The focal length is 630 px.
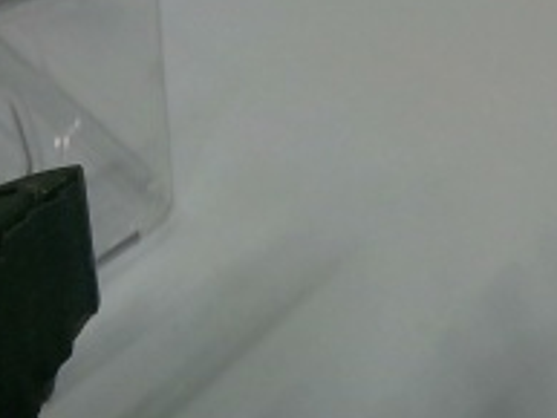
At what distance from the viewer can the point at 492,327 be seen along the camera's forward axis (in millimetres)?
153

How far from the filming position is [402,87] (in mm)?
204

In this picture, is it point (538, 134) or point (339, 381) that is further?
point (538, 134)

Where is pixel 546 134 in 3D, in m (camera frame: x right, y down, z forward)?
(0.088, -0.024, 0.196)

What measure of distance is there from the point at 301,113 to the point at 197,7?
6.2cm

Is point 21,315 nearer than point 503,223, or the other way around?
point 21,315

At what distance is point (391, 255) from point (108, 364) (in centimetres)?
7.3

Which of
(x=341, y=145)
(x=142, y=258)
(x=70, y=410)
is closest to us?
(x=70, y=410)

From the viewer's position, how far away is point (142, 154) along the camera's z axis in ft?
0.474

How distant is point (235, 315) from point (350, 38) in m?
0.114

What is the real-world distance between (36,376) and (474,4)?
21.5 cm

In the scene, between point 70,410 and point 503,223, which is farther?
point 503,223

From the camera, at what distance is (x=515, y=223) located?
6.81 inches

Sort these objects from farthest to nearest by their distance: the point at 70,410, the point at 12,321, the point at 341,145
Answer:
the point at 341,145
the point at 70,410
the point at 12,321

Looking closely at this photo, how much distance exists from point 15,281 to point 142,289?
0.258ft

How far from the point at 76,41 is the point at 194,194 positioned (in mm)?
69

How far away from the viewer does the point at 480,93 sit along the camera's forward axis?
0.206 m

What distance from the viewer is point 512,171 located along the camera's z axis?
185 millimetres

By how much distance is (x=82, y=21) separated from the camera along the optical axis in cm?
10.6

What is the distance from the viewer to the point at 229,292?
0.507 feet

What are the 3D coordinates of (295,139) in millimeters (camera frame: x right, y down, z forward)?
(6, -21, 187)

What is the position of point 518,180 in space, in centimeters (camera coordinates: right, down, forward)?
(7.3, -0.9, 18.3)

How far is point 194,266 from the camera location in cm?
15.8
